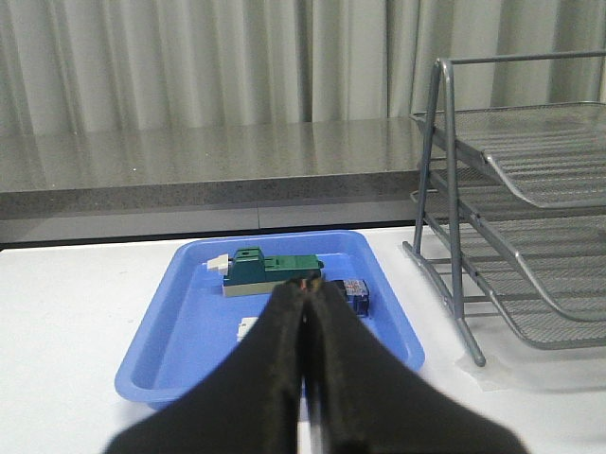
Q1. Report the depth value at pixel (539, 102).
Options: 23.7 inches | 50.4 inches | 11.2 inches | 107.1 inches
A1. 50.4 inches

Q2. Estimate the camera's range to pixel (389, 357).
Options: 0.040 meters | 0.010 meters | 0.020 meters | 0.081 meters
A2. 0.081 meters

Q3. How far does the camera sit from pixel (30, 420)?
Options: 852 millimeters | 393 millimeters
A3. 393 millimeters

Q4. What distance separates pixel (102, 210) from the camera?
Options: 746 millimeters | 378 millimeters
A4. 746 millimeters

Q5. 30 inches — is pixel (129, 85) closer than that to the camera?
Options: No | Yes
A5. No

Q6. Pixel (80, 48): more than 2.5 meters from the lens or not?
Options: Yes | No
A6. No

